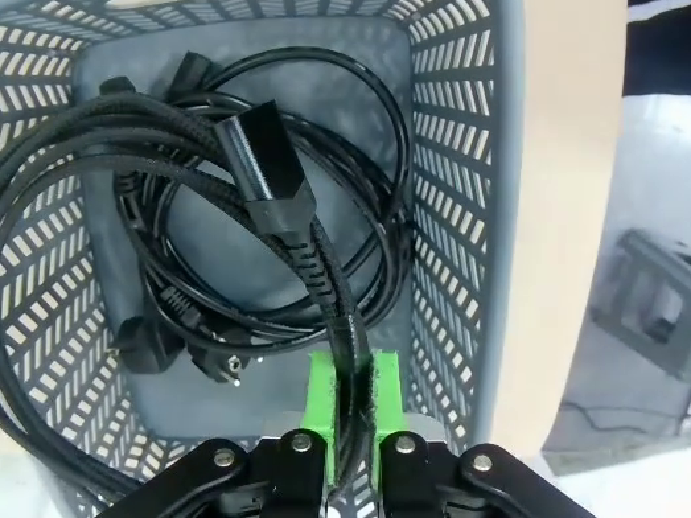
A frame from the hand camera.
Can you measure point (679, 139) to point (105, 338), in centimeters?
150.1 cm
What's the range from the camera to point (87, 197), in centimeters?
26.4 cm
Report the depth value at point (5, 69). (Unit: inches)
6.7 in
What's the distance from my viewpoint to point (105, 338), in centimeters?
28.2 cm
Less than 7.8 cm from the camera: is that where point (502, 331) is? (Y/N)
N
